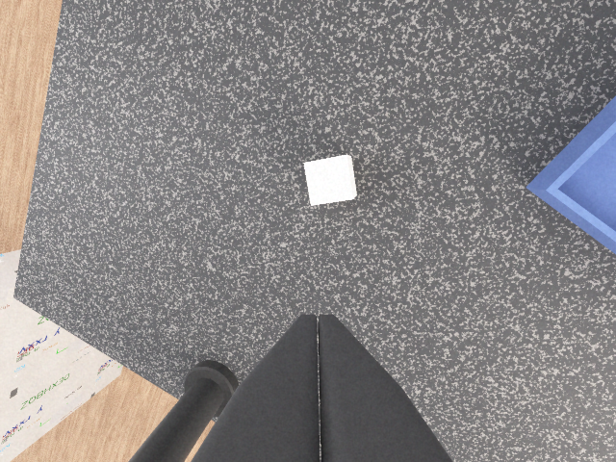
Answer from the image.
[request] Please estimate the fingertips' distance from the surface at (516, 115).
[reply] Approx. 13.8 in.
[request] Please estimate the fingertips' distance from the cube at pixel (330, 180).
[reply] Approx. 9.9 in.
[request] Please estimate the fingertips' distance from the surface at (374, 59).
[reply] Approx. 13.5 in.
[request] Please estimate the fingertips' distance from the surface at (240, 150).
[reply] Approx. 13.7 in.
